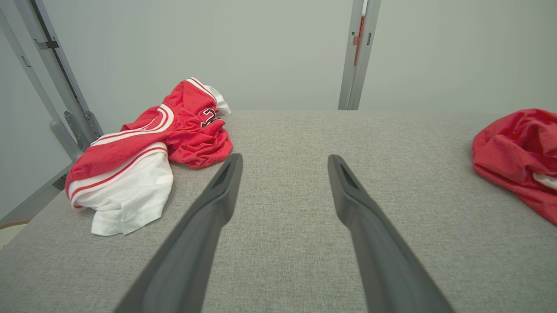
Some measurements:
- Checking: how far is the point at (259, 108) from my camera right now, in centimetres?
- 78.6 centimeters.
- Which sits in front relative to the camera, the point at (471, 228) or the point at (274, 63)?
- The point at (471, 228).
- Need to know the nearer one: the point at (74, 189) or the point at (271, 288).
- The point at (271, 288).
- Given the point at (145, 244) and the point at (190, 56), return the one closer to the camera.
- The point at (145, 244).
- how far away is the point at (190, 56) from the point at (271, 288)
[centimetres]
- 73.5 centimeters.
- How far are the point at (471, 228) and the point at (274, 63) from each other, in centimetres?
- 65.0 centimeters.
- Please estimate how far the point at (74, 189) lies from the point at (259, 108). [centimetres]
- 61.9 centimeters.
